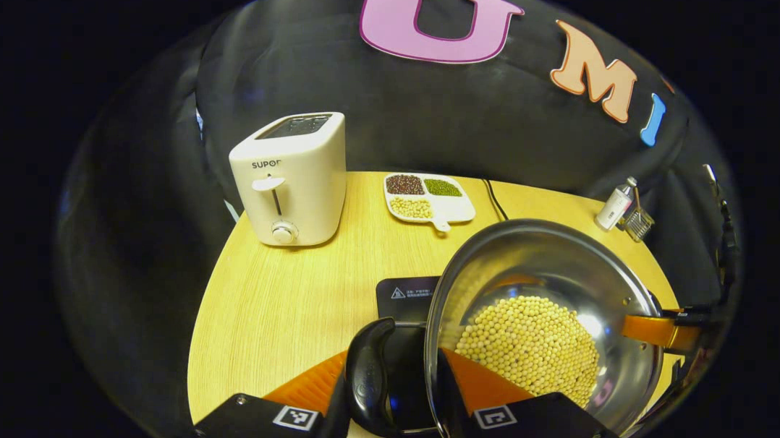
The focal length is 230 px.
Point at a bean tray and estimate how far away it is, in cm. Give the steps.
Pixel: (429, 196)
Edge pixels: (385, 197), (474, 208)
Size in pixels = √((474 - 385)² + (208 - 197)²) = 90 px
Real size ≈ 16.0 cm
Depth = focal length · real size / size in pixels = 230 · 16.0 / 90 = 40.9 cm
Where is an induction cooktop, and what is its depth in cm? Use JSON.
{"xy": [407, 290], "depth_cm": 26.0}
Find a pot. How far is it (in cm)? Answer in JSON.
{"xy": [548, 308], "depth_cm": 20.6}
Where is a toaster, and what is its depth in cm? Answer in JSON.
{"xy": [291, 178], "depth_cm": 21.9}
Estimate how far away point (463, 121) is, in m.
0.383
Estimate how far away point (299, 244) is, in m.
0.301
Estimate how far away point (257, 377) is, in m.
0.180
